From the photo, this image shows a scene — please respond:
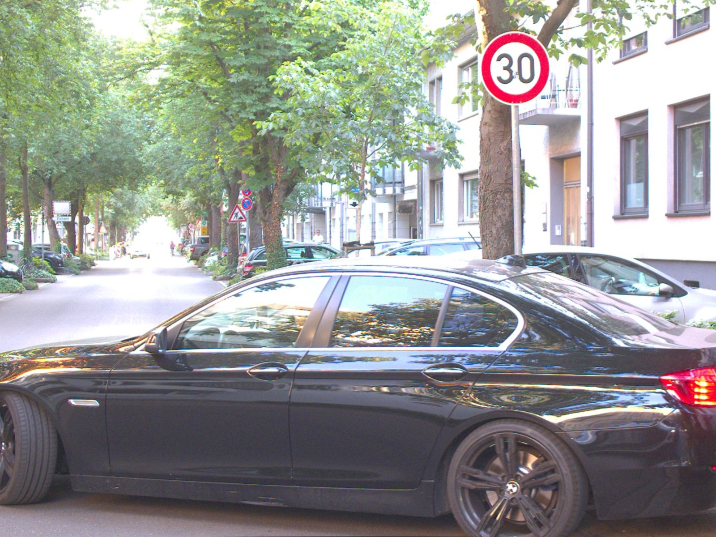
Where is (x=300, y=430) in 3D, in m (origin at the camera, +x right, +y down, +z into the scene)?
(-0.29, 0.83, 7.90)

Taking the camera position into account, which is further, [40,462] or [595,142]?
[595,142]

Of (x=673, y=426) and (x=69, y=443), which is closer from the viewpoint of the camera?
(x=673, y=426)

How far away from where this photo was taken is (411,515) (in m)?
7.63

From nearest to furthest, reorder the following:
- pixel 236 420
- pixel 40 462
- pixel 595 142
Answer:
pixel 236 420
pixel 40 462
pixel 595 142

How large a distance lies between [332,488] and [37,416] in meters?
1.81

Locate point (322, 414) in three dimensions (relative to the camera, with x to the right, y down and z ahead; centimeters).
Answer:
(-18, 75, 789)

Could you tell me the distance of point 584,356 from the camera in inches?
294

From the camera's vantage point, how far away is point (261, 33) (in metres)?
37.8

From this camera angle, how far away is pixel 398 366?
25.3 ft

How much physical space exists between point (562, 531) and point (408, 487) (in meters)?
0.81

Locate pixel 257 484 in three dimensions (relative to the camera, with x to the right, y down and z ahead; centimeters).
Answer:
(-53, 113, 809)

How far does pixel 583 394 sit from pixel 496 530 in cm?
78

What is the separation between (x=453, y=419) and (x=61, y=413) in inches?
88.0

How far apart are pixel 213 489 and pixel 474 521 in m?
1.50

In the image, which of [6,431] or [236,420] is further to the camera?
[6,431]

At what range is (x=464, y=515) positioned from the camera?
24.5 ft

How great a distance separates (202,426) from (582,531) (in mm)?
2042

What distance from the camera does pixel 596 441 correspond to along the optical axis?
7.31 metres

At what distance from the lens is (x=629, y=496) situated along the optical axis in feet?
23.7

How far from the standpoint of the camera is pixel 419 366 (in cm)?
771

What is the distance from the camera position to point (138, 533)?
795cm

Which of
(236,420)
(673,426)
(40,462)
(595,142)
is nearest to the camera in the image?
(673,426)
